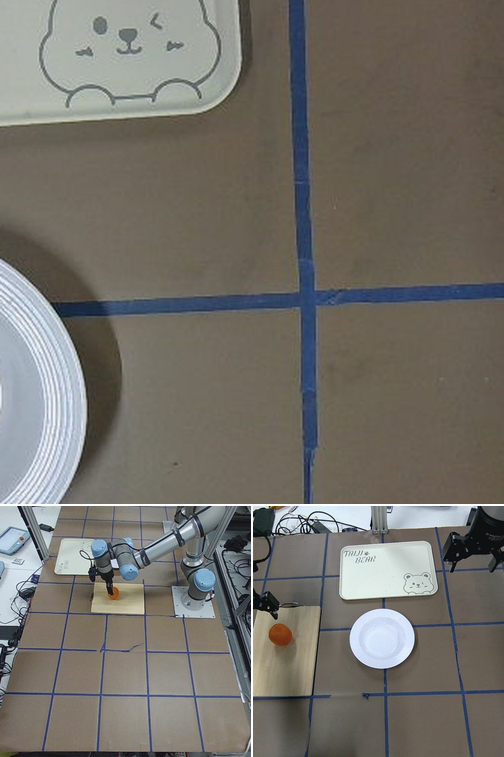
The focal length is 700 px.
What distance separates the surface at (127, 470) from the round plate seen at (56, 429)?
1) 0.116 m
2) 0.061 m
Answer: 2)
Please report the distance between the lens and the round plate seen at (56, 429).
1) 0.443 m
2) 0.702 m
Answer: 1)
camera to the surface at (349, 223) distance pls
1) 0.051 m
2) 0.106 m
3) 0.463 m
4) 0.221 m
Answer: 3)
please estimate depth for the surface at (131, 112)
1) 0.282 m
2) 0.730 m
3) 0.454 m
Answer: 3)
